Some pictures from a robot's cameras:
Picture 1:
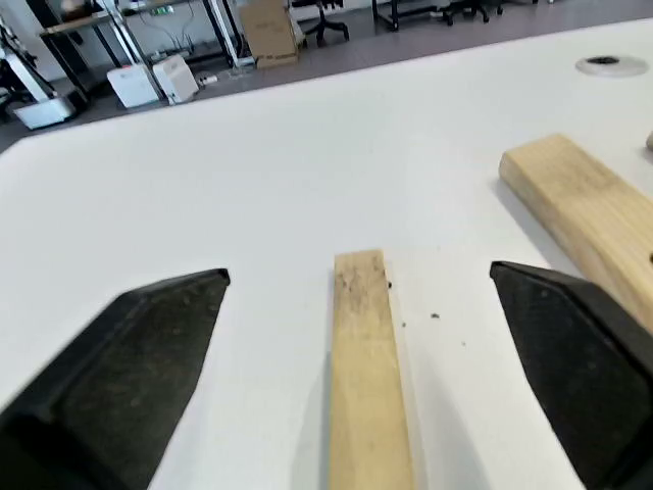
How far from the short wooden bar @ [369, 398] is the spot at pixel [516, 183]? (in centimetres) 17.1 cm
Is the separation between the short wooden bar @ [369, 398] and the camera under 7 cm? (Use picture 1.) No
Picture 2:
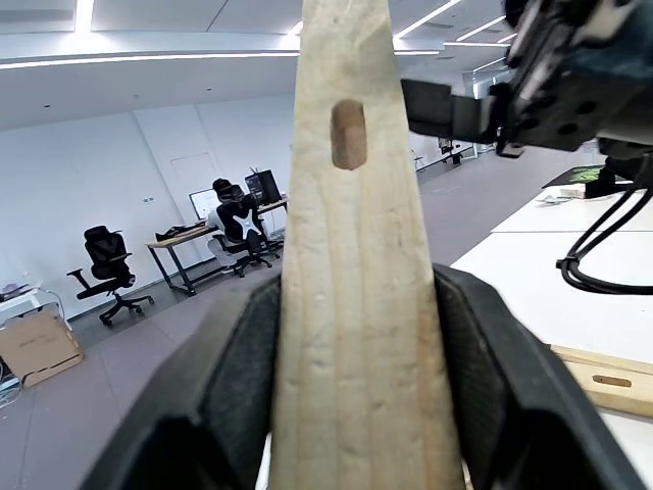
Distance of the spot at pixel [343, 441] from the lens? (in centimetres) 7.0 cm
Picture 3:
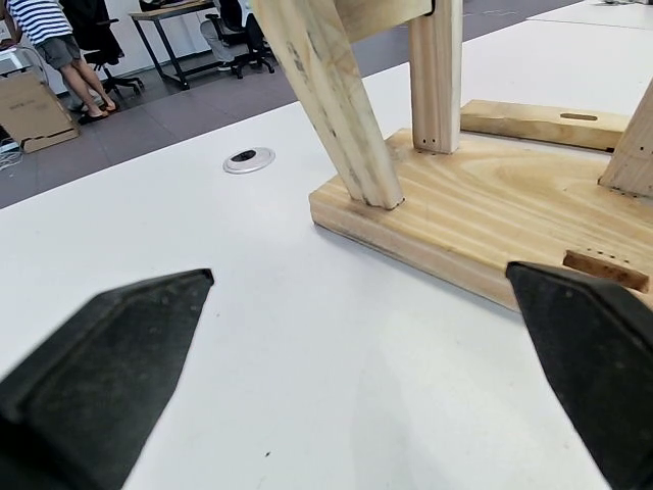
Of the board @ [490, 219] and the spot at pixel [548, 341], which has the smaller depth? The spot at pixel [548, 341]
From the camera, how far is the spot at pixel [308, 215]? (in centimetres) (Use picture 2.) 8.9 cm
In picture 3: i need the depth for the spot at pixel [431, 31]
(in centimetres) 20.4 cm
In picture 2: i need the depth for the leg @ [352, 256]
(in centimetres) 8.4 cm
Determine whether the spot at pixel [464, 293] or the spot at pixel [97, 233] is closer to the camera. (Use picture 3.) The spot at pixel [464, 293]
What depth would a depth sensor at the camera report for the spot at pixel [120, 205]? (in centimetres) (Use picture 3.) 31.2 cm
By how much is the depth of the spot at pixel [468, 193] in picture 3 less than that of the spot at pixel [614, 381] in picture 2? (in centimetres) 7.8 cm
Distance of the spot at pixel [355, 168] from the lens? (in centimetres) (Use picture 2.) 9.3 cm
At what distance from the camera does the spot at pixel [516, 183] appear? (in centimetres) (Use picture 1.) 20.3 cm
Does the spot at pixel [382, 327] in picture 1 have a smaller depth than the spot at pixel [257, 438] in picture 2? No
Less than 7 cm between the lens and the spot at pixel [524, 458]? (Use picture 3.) No
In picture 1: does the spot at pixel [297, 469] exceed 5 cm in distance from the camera Yes
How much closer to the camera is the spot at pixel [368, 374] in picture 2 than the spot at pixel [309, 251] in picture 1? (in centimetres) 13.3 cm
